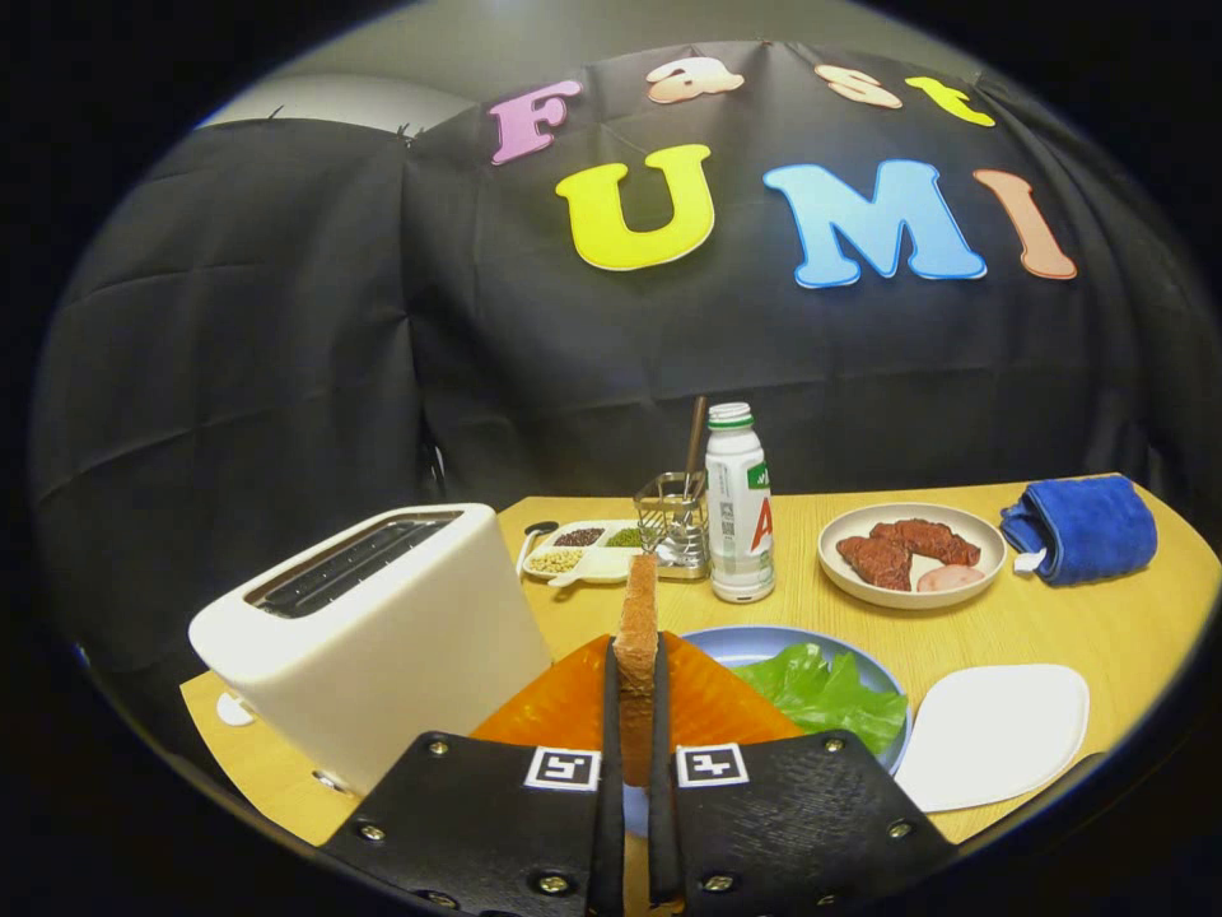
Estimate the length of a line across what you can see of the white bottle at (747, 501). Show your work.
Actual size ~ 5.6 cm
Edge pixels: (707, 503), (769, 501)
Apparent size = sqrt((769 - 707)**2 + (503 - 501)**2) = 62 px
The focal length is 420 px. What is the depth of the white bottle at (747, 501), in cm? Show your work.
Distance = focal length * actual size / apparent size = 420 * 5.6 / 62 = 37.9 cm
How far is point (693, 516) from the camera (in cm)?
43.5
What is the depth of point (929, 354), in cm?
54.7
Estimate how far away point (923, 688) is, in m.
0.20
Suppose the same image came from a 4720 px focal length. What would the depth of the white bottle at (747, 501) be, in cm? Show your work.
Distance = focal length * actual size / apparent size = 4720 * 5.6 / 62 = 426.3 cm
